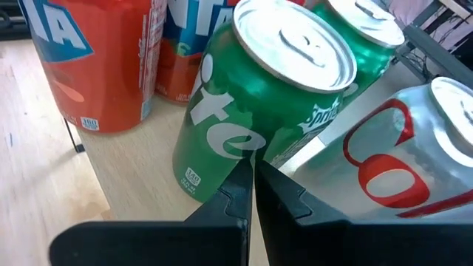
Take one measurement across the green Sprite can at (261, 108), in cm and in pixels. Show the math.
Physical span ≈ 5.7 cm
Edge pixels: (196, 77), (310, 132)
Span in the image = sqrt((310 - 196)^2 + (132 - 77)^2) = 127 px
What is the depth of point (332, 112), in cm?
10.1
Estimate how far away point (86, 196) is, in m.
0.275
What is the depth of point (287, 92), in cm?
8.9
